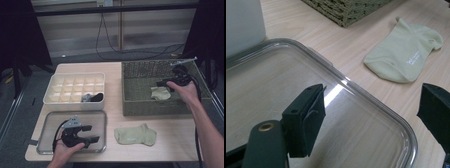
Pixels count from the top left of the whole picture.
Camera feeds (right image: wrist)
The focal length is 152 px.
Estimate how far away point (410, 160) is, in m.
0.14
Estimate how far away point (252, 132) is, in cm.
6.1
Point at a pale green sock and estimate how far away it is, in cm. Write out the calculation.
Location: (405, 52)
Edge pixels: (386, 36), (423, 66)
Size in the image = √((423 - 386)² + (66 - 36)²) = 48 px
True size ≈ 7.8 cm
Depth = focal length · true size / size in the image = 152 · 7.8 / 48 = 24.7 cm
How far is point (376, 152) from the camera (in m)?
0.14
